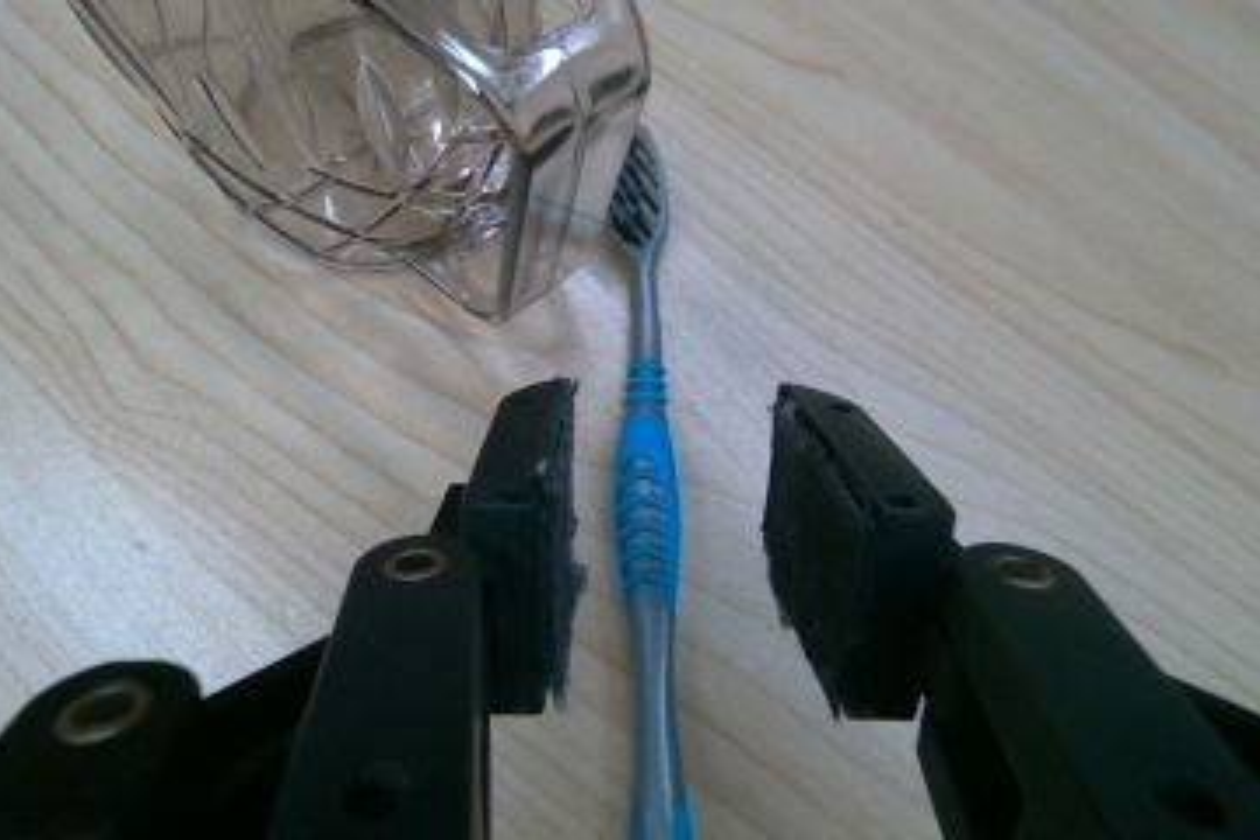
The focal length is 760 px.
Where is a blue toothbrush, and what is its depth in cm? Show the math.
Location: (645, 484)
Opposite edges: (613, 484), (672, 482)
Size in the image = √((672 − 613)² + (484 − 482)²) = 59 px
Actual size ≈ 1.2 cm
Distance from the camera = focal length × actual size / size in the image = 760 × 1.2 / 59 = 15.5 cm
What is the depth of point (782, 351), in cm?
16.8
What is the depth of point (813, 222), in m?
0.178
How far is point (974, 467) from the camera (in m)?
0.164
